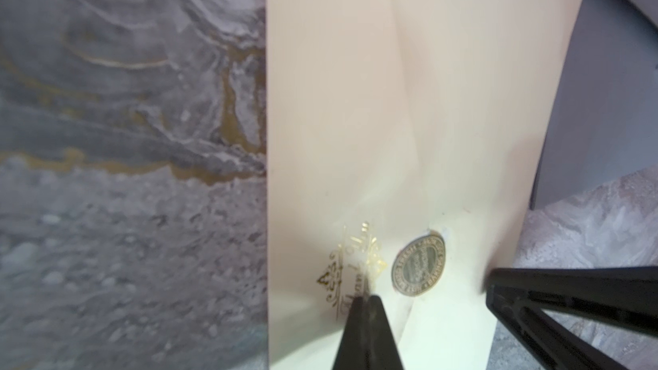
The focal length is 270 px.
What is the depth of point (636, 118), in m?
0.14
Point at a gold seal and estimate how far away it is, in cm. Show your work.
Location: (418, 266)
Endpoints: (394, 288), (444, 243)
Size in pixels = √((444 − 394)² + (288 − 243)²) = 67 px
Physical size ≈ 2.5 cm
Distance from the camera = focal length × physical size ÷ size in pixels = 270 × 2.5 ÷ 67 = 10.1 cm
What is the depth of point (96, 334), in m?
0.07
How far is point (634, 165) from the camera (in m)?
0.16
